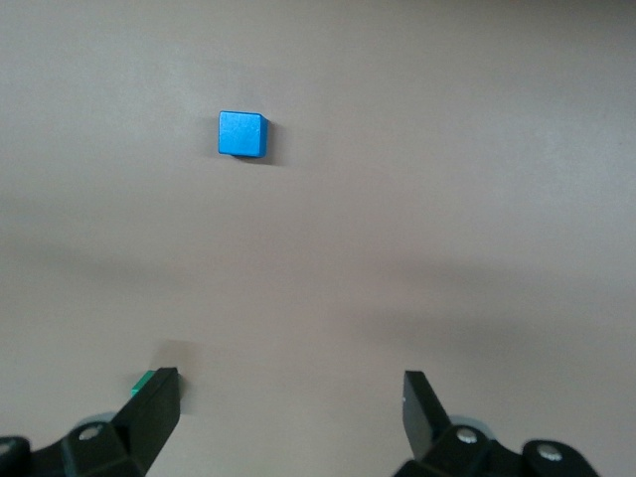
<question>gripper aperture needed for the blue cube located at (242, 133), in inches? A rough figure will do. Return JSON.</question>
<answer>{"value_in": 2}</answer>
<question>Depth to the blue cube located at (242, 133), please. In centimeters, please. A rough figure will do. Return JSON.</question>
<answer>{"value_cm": 45}</answer>
